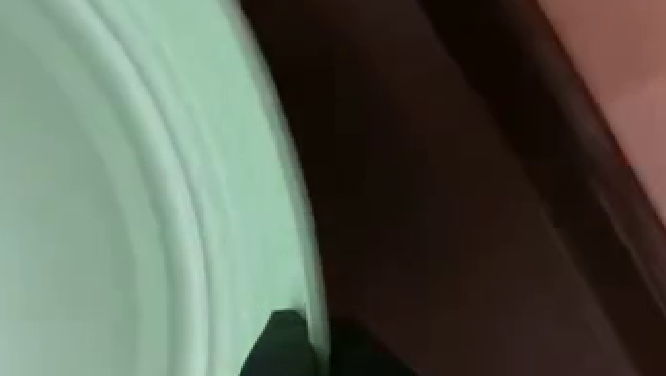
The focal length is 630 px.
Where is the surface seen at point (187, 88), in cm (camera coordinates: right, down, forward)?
(-2.9, -2.0, 12.6)

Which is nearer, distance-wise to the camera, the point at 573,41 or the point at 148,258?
the point at 148,258

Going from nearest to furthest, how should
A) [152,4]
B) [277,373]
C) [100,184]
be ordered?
1. [277,373]
2. [152,4]
3. [100,184]

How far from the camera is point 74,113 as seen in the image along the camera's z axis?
145 millimetres

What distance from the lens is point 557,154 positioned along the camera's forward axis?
17.9cm

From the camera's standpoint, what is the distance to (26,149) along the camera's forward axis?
5.84 inches

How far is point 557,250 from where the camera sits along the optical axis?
0.18m

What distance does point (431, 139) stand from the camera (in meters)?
0.18

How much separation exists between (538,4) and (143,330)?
5.18 inches

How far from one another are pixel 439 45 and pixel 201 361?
10.7cm

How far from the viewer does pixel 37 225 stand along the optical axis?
0.15 metres

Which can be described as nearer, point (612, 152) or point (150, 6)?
point (150, 6)

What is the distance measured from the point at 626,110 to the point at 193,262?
4.75 inches

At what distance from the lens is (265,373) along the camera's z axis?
0.08m

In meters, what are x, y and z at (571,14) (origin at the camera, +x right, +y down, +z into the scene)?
(0.062, -0.045, 0.175)

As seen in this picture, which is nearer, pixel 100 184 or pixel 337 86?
pixel 100 184

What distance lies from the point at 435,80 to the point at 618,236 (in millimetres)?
66

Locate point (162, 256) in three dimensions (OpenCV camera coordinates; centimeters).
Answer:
(-3.9, 1.6, 14.1)

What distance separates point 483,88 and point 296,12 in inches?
2.23

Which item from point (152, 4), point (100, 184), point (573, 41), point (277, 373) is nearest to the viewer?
point (277, 373)

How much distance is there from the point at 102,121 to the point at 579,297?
138 mm

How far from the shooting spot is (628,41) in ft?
0.57

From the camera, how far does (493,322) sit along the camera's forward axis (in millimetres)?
189
